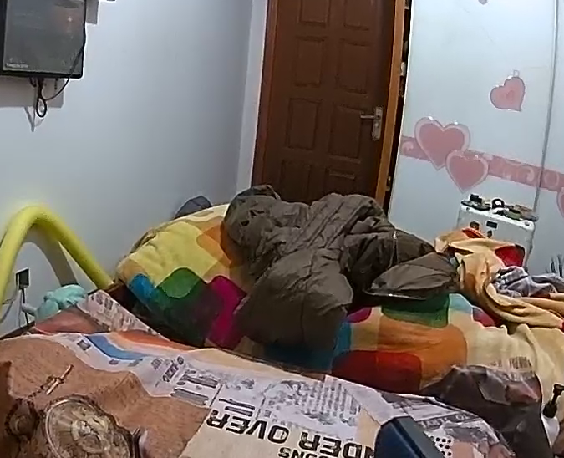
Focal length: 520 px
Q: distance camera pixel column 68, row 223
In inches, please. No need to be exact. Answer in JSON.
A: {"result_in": 71}
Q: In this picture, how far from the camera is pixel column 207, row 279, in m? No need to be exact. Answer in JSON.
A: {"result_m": 1.16}
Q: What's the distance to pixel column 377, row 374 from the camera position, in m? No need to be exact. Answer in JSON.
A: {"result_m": 0.94}
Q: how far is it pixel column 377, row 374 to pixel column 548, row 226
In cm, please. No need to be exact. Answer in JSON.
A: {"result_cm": 191}
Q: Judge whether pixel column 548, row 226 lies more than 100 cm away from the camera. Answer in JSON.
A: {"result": true}
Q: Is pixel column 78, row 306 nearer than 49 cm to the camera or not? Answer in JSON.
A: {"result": false}
